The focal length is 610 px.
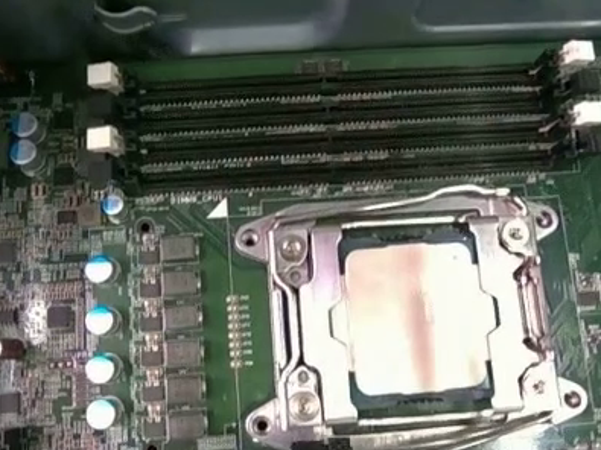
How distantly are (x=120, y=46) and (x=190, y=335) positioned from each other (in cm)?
9.4

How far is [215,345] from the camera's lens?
18.0 centimetres

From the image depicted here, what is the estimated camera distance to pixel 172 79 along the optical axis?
196mm

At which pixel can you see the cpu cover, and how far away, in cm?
(518, 321), 18.1 cm

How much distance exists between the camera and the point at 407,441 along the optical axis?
176 mm

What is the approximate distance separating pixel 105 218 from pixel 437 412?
0.380ft

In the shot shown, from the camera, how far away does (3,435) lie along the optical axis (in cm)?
16.0

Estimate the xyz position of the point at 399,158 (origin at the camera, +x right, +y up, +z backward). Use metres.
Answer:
(0.032, 0.021, -0.195)

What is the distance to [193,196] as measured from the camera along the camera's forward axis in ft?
0.622

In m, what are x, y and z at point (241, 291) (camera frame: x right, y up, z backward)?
(-0.018, -0.020, -0.184)

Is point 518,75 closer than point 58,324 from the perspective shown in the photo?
No

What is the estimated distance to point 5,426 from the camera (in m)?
0.171

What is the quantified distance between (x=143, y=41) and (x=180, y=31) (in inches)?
0.48

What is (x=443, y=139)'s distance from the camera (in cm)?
19.6

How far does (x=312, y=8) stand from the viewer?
18.4cm

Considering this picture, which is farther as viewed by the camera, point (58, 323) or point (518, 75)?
point (518, 75)

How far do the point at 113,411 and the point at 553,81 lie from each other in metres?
0.168
